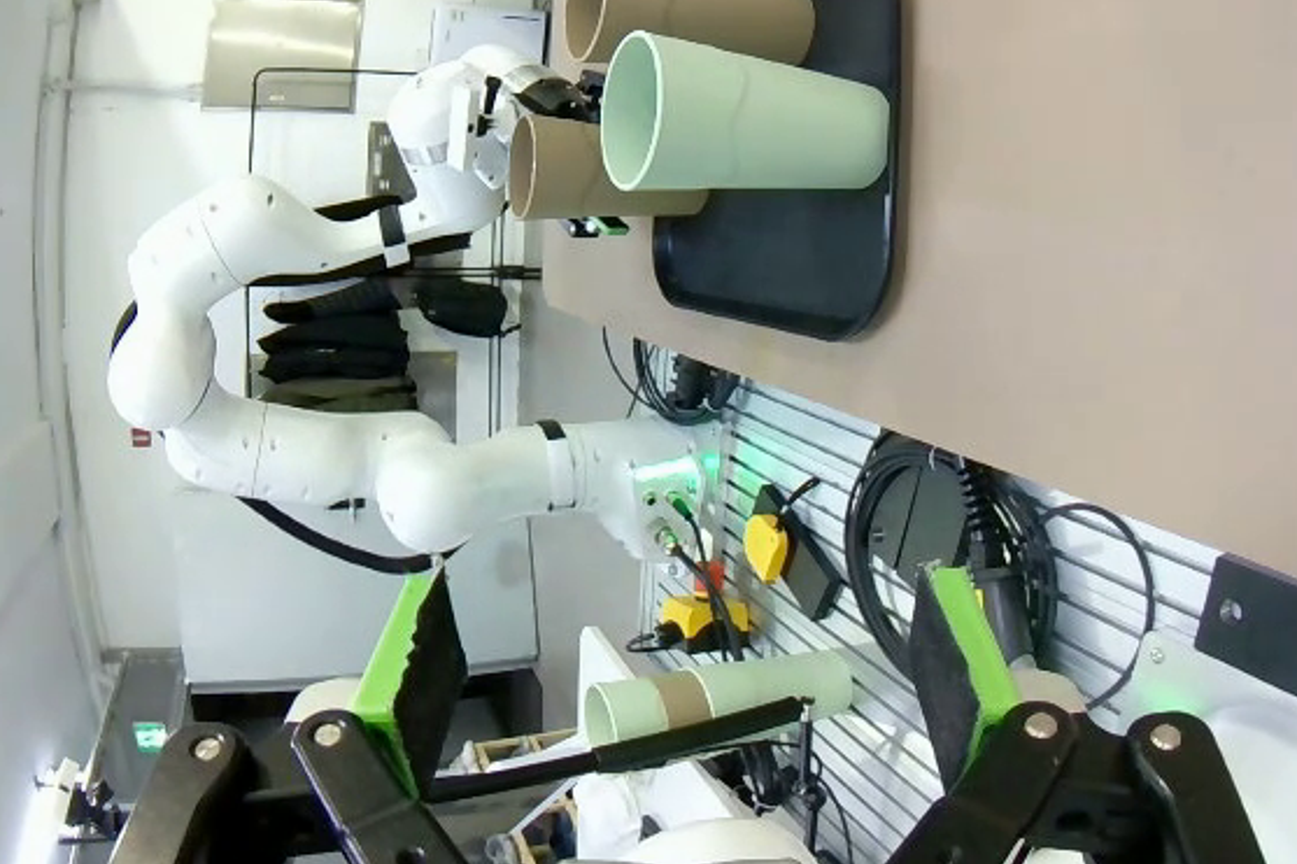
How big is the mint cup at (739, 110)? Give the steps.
Actual size: about 16.9 cm
Edges: (604, 110), (888, 110)
Size in pixels = 888 - 604 = 284 px
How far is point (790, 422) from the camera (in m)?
0.859
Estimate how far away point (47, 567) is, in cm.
312.8
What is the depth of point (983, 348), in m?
0.426
